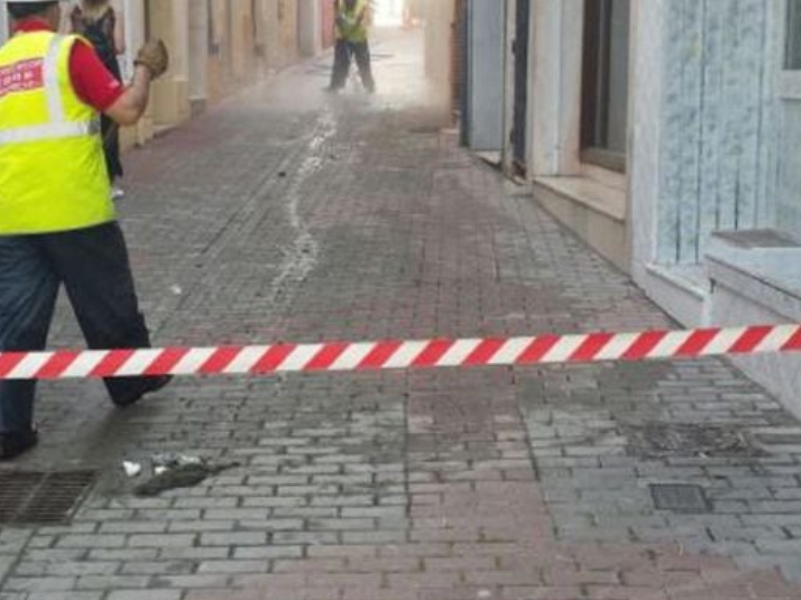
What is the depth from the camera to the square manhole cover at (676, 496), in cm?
523.4
